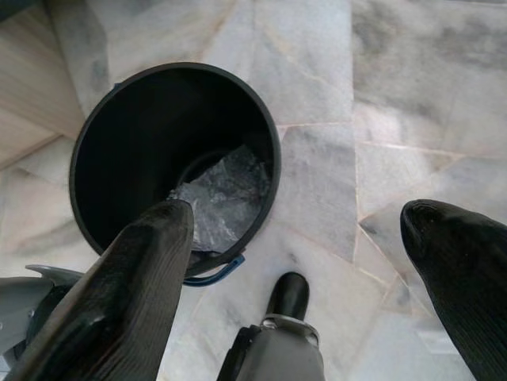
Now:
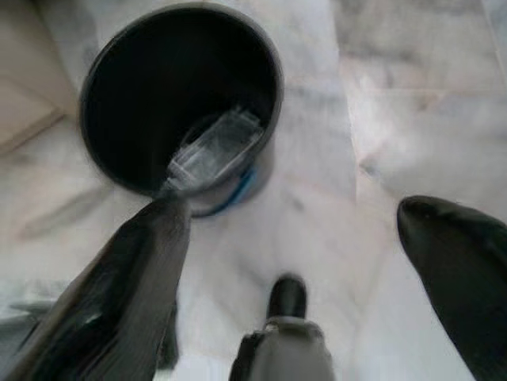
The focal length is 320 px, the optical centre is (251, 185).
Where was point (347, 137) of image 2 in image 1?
[351, 192]
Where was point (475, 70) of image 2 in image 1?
[497, 134]
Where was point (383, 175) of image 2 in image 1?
[384, 237]
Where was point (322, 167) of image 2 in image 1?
[322, 221]
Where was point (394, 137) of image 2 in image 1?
[400, 197]
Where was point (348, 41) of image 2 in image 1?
[364, 88]
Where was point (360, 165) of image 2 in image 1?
[361, 223]
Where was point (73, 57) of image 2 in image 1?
[81, 71]
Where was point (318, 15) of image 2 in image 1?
[334, 55]
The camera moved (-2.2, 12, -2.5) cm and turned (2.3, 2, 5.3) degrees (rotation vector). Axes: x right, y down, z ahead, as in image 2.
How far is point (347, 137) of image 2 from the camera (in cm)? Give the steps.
Same point in image 1: (351, 192)
Lens distortion: small
Corrected for the turn = (351, 192) rotated by (-2.3, -2, -5.3) degrees = (340, 196)
Shift in y = 196 - 137 = 59 px
Pixels from centre = 196 - 185 = 11 px
Depth = (focal length * move down - pixels from centre * move ahead) / shift = (320 * 12 - 11 * (-2.5)) / 59 = (3840 - (-27.5)) / 59 = 3867.5 / 59 = 65.6 cm
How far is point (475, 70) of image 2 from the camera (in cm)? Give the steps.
Same point in image 1: (497, 134)
Lens distortion: small
Corrected for the turn = (497, 134) rotated by (-2.3, -2, -5.3) degrees = (473, 127)
Shift in y = 127 - 70 = 57 px
Pixels from centre = 127 - 185 = -58 px
Depth = (focal length * move down - pixels from centre * move ahead) / shift = (320 * 12 - (-58) * (-2.5)) / 57 = (3840 - 145) / 57 = 3695 / 57 = 64.8 cm
